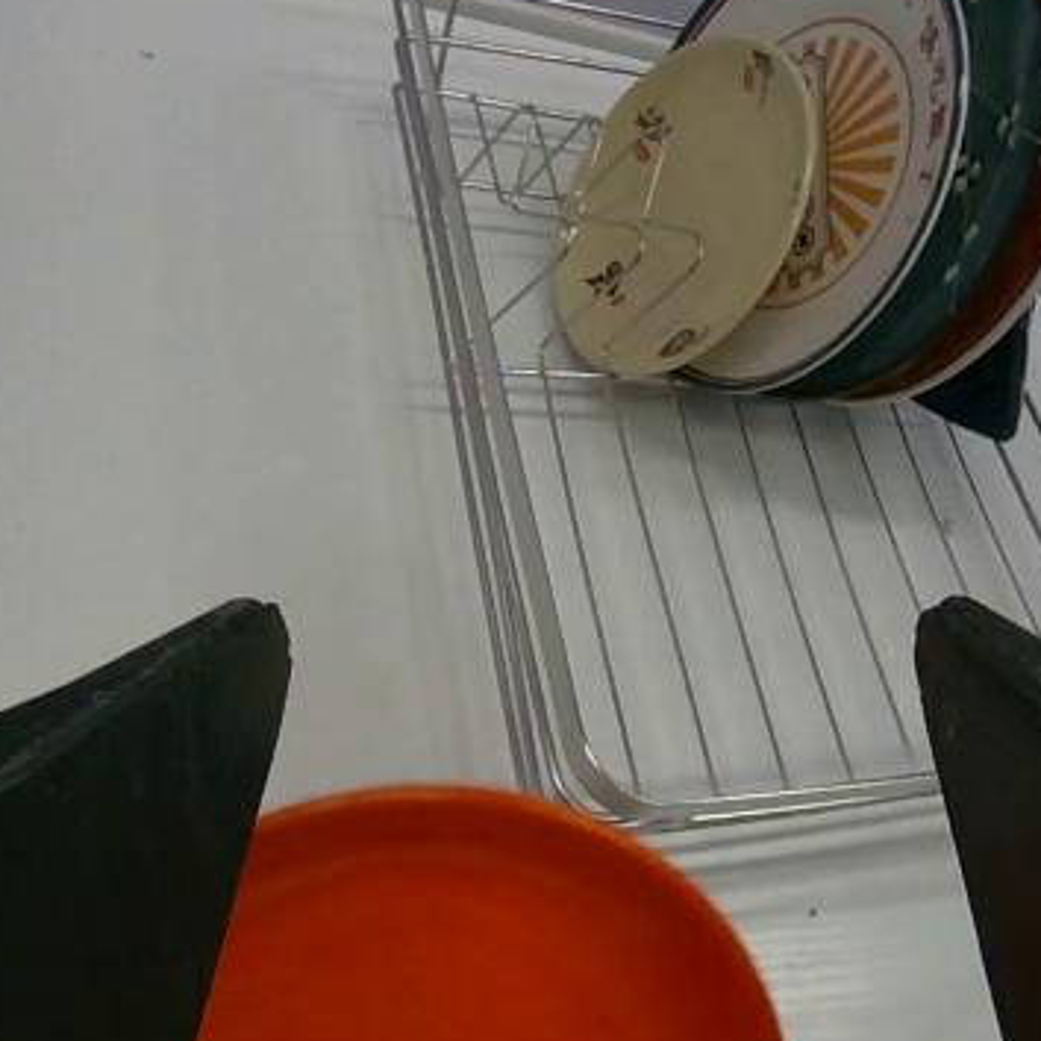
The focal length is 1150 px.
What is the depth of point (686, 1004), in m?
0.227
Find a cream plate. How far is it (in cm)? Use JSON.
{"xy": [686, 201], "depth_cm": 48.6}
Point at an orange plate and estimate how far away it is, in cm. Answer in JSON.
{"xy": [471, 980], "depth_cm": 22.4}
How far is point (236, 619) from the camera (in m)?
0.136
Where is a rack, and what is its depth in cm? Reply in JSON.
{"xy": [713, 569], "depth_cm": 48.4}
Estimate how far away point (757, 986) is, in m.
0.223
